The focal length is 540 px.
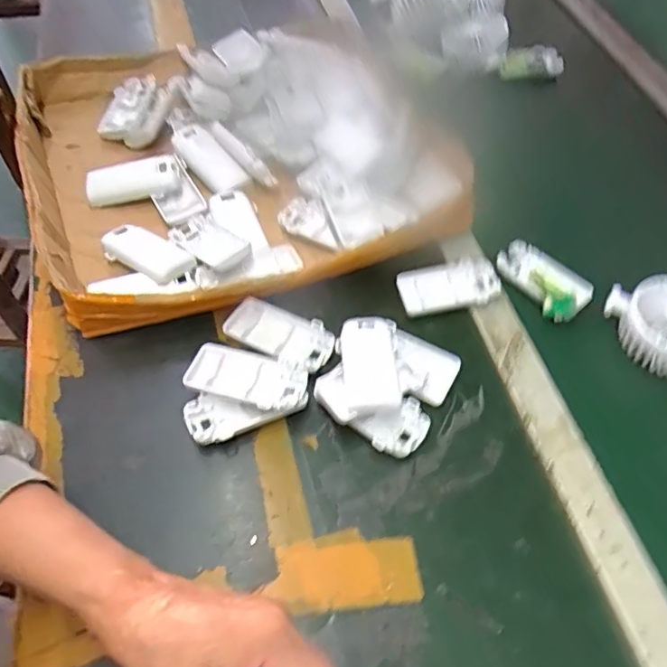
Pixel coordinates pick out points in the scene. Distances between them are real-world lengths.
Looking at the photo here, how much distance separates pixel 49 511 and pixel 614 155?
867 millimetres

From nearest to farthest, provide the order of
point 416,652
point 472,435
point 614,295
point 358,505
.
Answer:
point 416,652
point 358,505
point 472,435
point 614,295

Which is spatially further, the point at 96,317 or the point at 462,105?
the point at 462,105

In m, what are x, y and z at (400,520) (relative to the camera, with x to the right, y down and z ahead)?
(0.052, 0.143, 0.398)

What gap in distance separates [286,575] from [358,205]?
0.360 meters

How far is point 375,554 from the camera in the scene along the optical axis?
0.382 metres

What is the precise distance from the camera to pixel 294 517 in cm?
39.5

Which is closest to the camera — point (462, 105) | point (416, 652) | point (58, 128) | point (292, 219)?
point (416, 652)

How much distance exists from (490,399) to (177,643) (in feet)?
1.042

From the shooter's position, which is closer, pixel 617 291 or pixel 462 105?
pixel 617 291

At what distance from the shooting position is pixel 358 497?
40.7 centimetres

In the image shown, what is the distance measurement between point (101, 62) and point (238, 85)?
0.151 metres

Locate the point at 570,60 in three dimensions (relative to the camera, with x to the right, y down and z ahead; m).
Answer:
(0.332, -0.375, 0.785)

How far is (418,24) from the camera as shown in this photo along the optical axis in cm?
80.8

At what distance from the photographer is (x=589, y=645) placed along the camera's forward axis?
0.347m

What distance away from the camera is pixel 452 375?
1.526 ft

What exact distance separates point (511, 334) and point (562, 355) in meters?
0.112

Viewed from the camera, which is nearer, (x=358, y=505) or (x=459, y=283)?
(x=358, y=505)

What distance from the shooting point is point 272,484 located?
16.18 inches

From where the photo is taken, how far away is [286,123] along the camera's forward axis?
0.636 metres

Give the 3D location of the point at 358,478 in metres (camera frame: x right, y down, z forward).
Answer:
(0.020, 0.116, 0.416)

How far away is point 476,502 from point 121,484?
0.273m

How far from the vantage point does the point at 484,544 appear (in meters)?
0.388
